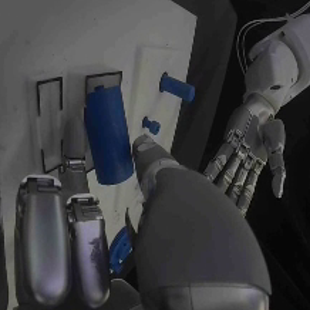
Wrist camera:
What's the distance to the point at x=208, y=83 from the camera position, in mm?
477 millimeters, roughly.
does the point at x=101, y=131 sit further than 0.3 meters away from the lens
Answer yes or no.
No.
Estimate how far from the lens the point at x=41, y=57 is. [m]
Roughly 0.104 meters.
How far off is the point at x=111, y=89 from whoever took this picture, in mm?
The point at x=111, y=89 sits about 130 millimeters away.
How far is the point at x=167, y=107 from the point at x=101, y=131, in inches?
Best guess: 6.7 inches.
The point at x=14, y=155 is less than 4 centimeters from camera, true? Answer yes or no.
No.
